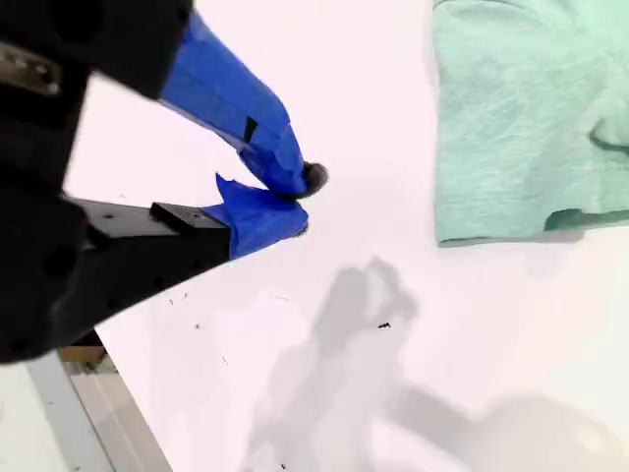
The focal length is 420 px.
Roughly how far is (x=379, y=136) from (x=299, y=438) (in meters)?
0.138

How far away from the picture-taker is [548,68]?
128 mm

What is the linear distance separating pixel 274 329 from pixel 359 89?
127 mm

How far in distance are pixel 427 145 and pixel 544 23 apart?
55mm

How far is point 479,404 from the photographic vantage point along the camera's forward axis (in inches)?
5.22

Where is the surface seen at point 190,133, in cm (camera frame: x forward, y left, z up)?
(27.0, 9.2, 6.6)

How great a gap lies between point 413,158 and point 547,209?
58 mm

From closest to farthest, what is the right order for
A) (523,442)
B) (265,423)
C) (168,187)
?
1. (523,442)
2. (265,423)
3. (168,187)

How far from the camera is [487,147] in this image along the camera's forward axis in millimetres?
144

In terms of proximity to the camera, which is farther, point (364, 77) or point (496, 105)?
point (364, 77)

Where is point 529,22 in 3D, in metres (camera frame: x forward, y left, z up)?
(0.134, -0.059, 0.070)

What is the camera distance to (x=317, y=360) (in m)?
0.171

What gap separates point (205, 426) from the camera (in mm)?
199

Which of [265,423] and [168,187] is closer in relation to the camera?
[265,423]

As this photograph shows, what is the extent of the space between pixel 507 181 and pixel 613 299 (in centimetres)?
4.7

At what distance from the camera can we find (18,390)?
0.305m

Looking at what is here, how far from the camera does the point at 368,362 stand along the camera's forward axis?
0.157 meters

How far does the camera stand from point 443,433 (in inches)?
5.38

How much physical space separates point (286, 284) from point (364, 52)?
0.410ft

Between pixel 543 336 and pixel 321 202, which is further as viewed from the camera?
pixel 321 202

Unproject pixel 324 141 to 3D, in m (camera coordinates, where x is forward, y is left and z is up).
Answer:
(0.201, 0.005, 0.045)

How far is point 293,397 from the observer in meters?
0.173

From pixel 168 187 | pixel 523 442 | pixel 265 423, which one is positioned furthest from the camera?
pixel 168 187
